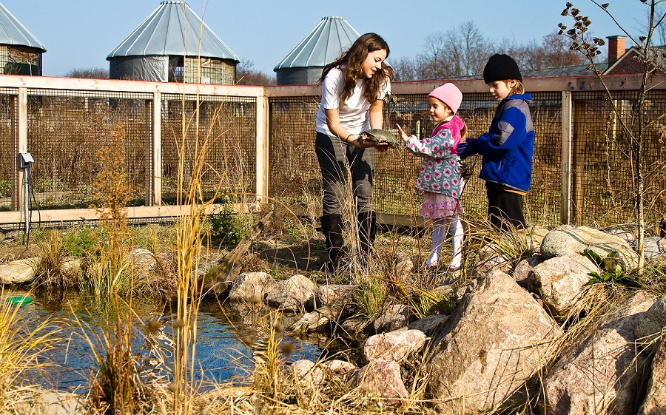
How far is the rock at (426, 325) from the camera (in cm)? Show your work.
Opposite edges: (408, 329), (448, 315)
Physical span ≈ 22.4 cm
Span in the image = √((448 - 408)² + (329 - 315)²) = 42 px
Focal length ≈ 750 px
Depth = focal length × physical span / span in the image = 750 × 22.4 / 42 = 400.0 cm
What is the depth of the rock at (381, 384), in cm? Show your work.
Opposite edges: (347, 384), (404, 384)
Physical span ≈ 25.4 cm
Span in the image = 404 - 347 = 57 px
Depth = focal length × physical span / span in the image = 750 × 25.4 / 57 = 334.2 cm
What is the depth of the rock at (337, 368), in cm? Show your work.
Opposite edges: (323, 365), (355, 369)
Physical span ≈ 15.9 cm
Span in the image = √((355 - 323)² + (369 - 365)²) = 32 px
Depth = focal length × physical span / span in the image = 750 × 15.9 / 32 = 372.7 cm
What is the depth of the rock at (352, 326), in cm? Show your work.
Opposite edges: (341, 334), (366, 319)
Physical span ≈ 19.1 cm
Span in the image = √((366 - 341)² + (334 - 319)²) = 29 px
Depth = focal length × physical span / span in the image = 750 × 19.1 / 29 = 494.0 cm
